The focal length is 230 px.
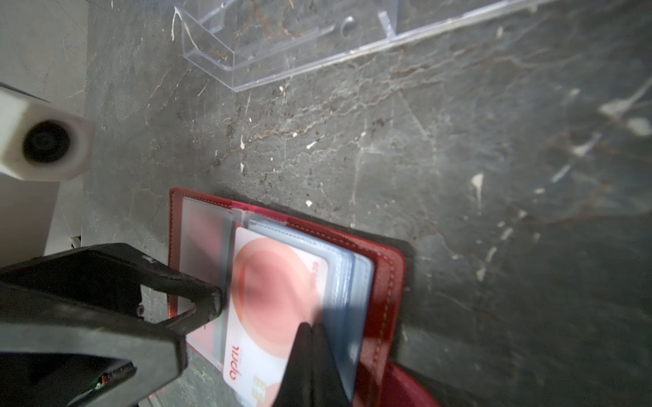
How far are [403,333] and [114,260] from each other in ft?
0.504

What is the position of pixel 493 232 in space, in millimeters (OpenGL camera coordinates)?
(55, -8, -69)

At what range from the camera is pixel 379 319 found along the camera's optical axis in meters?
0.085

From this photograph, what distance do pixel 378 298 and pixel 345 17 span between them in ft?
0.357

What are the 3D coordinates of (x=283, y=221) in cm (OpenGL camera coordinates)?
(-1.5, -0.9, -11.5)

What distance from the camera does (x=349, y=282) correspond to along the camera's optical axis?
87 mm

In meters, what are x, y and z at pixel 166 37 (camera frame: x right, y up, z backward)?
(-0.128, 0.137, -0.200)

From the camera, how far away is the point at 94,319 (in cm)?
8.9

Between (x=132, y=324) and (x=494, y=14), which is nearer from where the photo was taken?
(x=494, y=14)

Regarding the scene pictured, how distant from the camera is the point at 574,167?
59mm

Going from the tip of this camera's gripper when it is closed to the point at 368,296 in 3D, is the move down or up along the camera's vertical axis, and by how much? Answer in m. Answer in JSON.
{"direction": "up", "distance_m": 0.018}

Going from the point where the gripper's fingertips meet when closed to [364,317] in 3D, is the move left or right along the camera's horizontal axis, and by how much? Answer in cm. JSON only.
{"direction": "right", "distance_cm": 2.0}

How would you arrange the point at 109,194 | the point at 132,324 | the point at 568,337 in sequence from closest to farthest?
the point at 568,337 → the point at 132,324 → the point at 109,194

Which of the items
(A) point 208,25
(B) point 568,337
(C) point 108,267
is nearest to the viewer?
(B) point 568,337

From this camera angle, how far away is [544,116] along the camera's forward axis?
0.062 metres

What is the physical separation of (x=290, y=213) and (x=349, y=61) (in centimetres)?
7.0

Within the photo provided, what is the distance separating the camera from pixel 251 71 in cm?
13.2

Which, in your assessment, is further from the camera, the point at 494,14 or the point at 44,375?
the point at 44,375

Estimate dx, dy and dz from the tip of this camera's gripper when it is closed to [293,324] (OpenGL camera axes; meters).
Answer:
(-0.007, -0.001, -0.009)

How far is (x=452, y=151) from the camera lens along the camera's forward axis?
7.5 centimetres

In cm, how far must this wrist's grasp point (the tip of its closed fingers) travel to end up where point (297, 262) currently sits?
2.7

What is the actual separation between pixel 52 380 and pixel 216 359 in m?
0.070

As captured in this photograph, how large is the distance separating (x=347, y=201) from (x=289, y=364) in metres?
0.059

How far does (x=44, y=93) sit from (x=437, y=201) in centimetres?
66.0

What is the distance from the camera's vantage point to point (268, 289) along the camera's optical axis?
0.111 meters

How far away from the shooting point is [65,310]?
88mm

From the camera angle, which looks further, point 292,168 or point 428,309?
point 292,168
